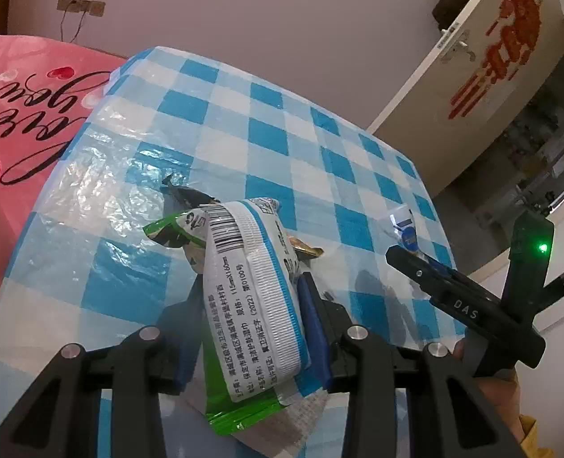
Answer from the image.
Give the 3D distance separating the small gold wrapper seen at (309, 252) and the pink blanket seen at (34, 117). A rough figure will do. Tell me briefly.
It comes to 45 cm.
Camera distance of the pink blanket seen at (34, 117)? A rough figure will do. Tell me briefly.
Its depth is about 27 cm.
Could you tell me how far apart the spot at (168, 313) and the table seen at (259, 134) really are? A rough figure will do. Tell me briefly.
Around 28 cm, point to point.
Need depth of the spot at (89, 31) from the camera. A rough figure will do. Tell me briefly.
Roughly 92 cm from the viewpoint.
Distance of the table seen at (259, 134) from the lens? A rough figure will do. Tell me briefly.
The camera is 33 cm from the table seen at (259, 134).
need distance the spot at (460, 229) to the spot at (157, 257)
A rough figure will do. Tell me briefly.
Close to 321 cm.
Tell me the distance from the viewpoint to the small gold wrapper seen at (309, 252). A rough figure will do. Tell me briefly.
It's roughly 25 cm from the lens.
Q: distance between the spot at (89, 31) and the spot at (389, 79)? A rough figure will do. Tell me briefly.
Approximately 171 cm.
